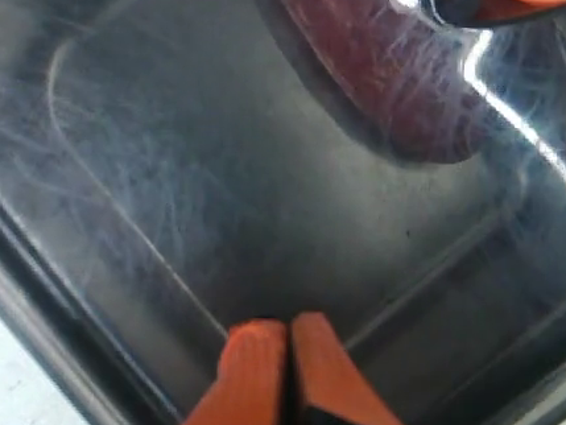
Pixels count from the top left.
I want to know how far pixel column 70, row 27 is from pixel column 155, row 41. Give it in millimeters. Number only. 23
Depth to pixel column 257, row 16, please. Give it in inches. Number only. 7.4
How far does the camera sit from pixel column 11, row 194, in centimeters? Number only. 18.1
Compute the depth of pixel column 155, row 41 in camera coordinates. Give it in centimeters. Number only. 18.6
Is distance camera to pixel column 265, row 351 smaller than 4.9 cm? No.
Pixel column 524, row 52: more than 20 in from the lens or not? No.
